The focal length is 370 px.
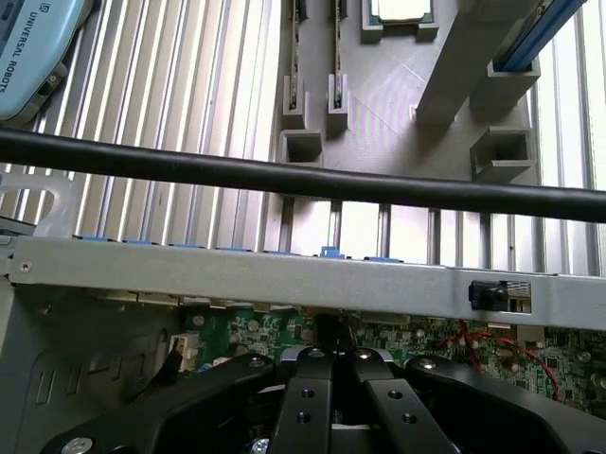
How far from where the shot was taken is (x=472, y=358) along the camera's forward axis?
0.252 meters

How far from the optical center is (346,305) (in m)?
0.123

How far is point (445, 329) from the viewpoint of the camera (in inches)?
10.21

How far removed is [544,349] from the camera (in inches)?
9.92

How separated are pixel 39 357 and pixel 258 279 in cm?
10.4

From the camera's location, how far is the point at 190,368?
265mm

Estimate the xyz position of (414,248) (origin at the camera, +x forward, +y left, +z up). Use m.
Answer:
(0.292, -0.088, -0.013)

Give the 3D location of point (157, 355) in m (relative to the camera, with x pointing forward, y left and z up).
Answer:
(0.258, 0.101, -0.086)

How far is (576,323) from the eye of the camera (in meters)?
0.116

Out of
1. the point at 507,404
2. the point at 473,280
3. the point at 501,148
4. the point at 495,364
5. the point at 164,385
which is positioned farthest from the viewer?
the point at 501,148

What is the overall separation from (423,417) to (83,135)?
0.359 metres

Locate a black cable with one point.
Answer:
(303, 184)

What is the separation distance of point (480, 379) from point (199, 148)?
0.918ft

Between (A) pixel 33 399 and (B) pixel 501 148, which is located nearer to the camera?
(A) pixel 33 399

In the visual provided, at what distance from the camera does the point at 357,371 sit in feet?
0.345

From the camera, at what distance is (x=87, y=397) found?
0.607 ft

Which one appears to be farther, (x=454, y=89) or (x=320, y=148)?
(x=320, y=148)

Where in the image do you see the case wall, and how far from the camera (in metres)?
(236, 270), 0.127 metres

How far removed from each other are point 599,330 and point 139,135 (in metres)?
0.335
